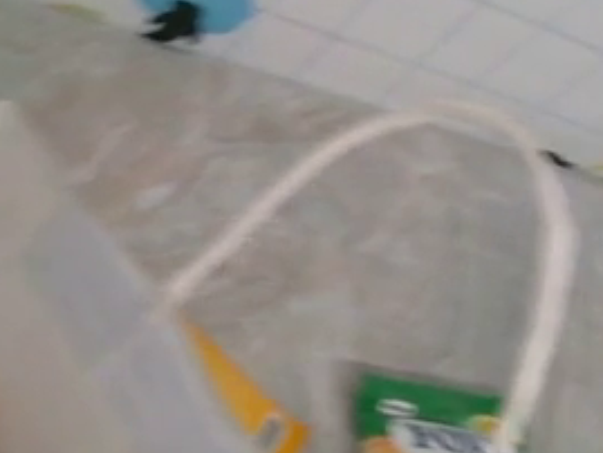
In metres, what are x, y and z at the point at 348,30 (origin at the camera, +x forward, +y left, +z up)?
(0.657, -0.035, 0.146)

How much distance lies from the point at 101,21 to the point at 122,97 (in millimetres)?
81

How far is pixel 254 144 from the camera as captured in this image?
0.618 m

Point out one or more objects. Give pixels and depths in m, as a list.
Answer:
- loop handle (552, 281): 0.687 m

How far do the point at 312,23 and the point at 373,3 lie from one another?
0.047m

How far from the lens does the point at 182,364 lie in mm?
222

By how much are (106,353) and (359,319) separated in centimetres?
36.6

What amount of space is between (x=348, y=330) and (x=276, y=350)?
0.198ft

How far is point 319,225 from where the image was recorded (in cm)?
61.4

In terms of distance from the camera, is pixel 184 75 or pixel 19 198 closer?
pixel 19 198

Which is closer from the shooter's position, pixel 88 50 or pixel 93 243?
pixel 93 243

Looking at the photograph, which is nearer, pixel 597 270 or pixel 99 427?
pixel 99 427

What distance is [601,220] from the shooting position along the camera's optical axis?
80.1 centimetres

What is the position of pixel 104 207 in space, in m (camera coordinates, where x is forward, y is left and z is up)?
(0.529, 0.120, 0.012)

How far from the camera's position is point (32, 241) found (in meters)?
0.237

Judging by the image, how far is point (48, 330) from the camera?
25.5 centimetres

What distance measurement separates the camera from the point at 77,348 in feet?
0.816

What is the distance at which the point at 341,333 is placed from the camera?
0.580 m
